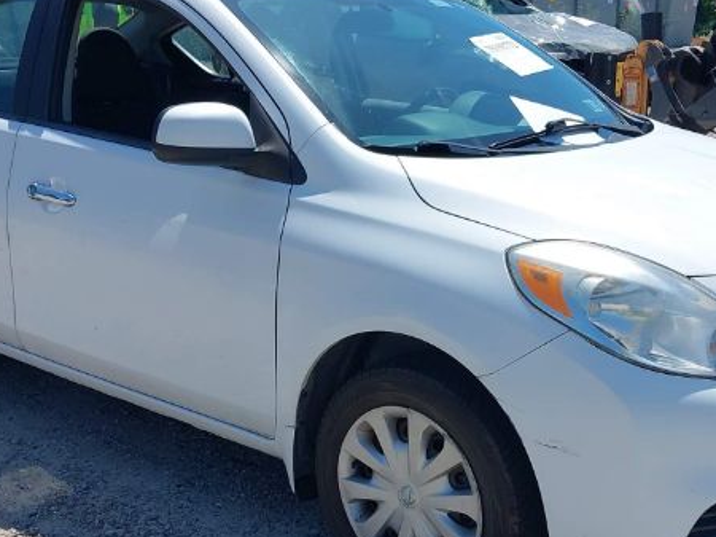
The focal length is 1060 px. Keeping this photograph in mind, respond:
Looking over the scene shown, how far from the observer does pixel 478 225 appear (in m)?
2.74

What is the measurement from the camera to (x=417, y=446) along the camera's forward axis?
2811 millimetres

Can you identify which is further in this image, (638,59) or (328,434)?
(638,59)

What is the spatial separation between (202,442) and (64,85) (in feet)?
4.73

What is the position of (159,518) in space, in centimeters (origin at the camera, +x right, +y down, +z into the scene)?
(-67, 85, 359)

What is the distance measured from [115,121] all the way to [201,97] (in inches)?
22.5

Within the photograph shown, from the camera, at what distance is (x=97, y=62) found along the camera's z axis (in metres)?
3.93

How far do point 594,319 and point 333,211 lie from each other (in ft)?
2.73

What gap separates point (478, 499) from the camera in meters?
2.70

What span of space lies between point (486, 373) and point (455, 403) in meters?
0.13

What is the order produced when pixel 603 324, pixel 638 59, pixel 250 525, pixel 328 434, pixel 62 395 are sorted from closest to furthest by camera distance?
pixel 603 324 < pixel 328 434 < pixel 250 525 < pixel 62 395 < pixel 638 59

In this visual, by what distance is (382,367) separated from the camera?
2858 millimetres

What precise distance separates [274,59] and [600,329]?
1359 millimetres

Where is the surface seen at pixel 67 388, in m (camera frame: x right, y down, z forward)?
(-1.29, 0.53, 4.75)

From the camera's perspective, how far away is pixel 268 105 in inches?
125

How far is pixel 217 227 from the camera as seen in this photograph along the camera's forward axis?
3.20 meters

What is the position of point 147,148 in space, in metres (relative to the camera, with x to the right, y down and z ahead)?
(-0.69, -0.39, 3.50)

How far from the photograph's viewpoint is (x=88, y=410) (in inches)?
177

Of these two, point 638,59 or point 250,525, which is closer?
point 250,525

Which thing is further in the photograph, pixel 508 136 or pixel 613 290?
pixel 508 136

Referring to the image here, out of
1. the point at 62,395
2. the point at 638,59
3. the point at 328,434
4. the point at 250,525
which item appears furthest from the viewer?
the point at 638,59

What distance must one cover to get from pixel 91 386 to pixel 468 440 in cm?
168

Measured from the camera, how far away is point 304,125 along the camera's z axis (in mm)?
3099
